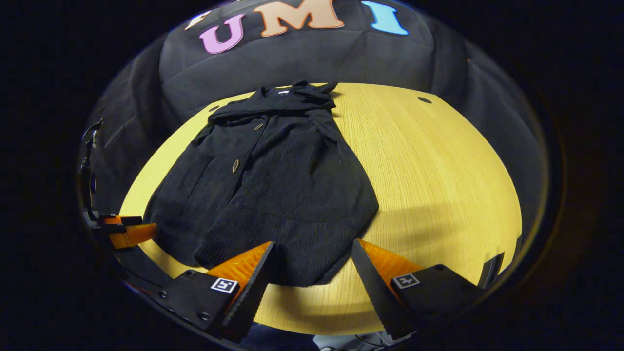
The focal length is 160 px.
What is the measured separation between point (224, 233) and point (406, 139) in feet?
0.98

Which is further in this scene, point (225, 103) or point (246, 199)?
point (225, 103)

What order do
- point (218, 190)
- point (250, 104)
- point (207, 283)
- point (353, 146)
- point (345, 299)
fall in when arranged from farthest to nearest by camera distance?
point (250, 104), point (353, 146), point (218, 190), point (345, 299), point (207, 283)

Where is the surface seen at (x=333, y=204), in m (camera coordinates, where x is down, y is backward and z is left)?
(0.016, -0.162, -0.026)

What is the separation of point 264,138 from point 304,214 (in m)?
0.17

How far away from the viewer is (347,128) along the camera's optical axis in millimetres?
255

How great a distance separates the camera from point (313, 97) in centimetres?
28.5

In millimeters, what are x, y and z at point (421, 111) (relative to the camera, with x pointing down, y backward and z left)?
(-235, -295, -299)

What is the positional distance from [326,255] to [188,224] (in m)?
0.18

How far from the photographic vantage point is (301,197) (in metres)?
0.17

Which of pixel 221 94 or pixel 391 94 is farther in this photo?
pixel 221 94

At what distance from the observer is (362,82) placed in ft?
1.63

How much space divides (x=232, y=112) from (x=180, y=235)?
0.30m

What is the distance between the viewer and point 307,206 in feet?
0.54

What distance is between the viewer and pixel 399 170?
18.2 cm

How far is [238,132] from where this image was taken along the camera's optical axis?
277mm

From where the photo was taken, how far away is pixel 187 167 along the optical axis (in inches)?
8.91

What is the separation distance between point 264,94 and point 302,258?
0.55 meters

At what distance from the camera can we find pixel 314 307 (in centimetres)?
10.4

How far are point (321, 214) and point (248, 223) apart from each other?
74 mm

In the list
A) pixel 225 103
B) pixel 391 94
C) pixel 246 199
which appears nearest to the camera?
pixel 246 199

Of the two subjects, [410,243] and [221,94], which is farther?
[221,94]

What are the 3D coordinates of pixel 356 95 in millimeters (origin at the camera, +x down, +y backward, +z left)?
(-308, -371, -137)
